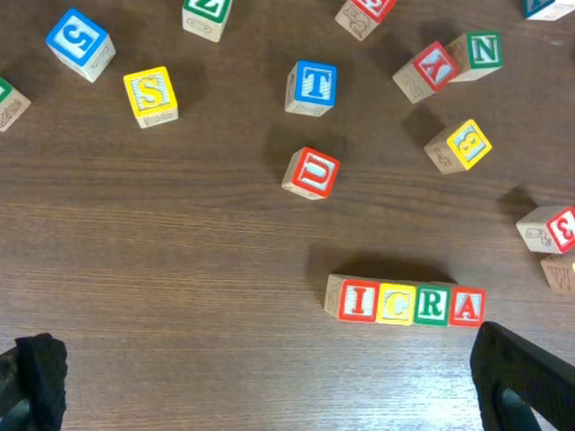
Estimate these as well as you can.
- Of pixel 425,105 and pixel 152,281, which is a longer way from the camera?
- pixel 425,105
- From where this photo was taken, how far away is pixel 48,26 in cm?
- ~27.2 centimeters
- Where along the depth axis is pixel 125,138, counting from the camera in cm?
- ~28.4 centimeters
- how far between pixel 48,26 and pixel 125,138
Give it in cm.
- ~9.8 centimeters
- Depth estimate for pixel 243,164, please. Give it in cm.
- ~30.6 centimeters
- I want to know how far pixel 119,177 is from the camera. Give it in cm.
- ~28.2 centimeters
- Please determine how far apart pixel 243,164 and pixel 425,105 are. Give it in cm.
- ~16.8 centimeters
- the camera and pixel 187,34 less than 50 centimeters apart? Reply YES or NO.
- YES
